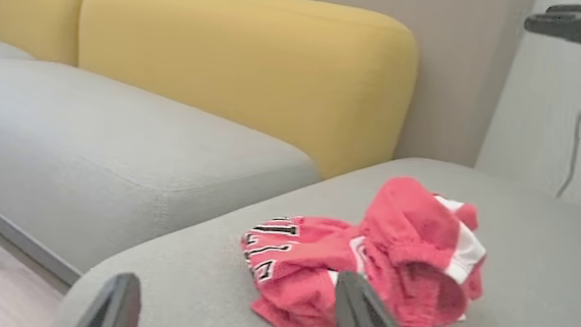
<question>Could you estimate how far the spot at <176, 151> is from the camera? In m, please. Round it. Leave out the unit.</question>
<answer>0.97</answer>
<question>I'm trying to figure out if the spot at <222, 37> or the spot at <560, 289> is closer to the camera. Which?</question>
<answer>spot at <560, 289></answer>
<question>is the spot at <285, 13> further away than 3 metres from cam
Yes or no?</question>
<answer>No.</answer>
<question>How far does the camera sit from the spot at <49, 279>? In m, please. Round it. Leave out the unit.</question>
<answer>1.06</answer>
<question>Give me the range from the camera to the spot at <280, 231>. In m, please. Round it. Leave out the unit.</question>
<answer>0.53</answer>
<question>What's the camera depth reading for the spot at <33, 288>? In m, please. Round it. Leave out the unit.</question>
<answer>1.01</answer>
